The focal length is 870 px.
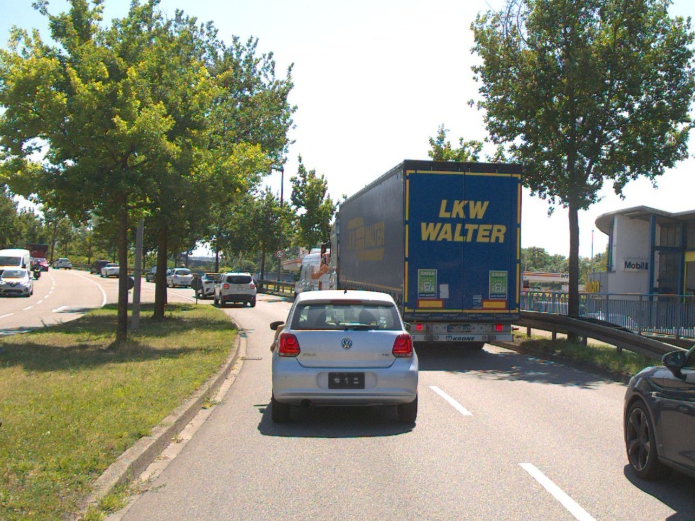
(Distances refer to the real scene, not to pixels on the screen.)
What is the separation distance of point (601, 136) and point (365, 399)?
11.6 m

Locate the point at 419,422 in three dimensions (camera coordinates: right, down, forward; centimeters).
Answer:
(81, 175, 982)

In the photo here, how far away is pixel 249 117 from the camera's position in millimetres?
29157

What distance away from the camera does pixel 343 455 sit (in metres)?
7.84

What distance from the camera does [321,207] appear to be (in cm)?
5494

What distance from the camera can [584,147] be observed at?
18587 mm

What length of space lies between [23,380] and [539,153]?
12.8 metres

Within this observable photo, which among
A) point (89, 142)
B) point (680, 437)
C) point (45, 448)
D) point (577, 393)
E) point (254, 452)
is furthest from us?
point (89, 142)

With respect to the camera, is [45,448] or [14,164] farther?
[14,164]

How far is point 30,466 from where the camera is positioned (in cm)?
675

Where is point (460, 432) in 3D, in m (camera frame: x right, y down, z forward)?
(1.22, 1.77, 9.31)

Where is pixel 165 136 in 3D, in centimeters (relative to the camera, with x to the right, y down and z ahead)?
(-354, -231, 1739)

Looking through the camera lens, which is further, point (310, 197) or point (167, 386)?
point (310, 197)

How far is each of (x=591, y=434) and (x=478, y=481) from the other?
8.86 ft

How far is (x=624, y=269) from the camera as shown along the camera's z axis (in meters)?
44.3

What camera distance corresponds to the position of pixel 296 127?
3079cm

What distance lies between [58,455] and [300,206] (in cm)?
4812

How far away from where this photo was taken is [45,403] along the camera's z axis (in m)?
10.3

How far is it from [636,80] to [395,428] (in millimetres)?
12312

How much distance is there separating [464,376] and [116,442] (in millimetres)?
8219

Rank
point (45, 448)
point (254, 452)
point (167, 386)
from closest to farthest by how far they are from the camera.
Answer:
point (45, 448), point (254, 452), point (167, 386)

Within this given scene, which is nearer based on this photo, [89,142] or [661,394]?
[661,394]

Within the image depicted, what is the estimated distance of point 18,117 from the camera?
699 inches
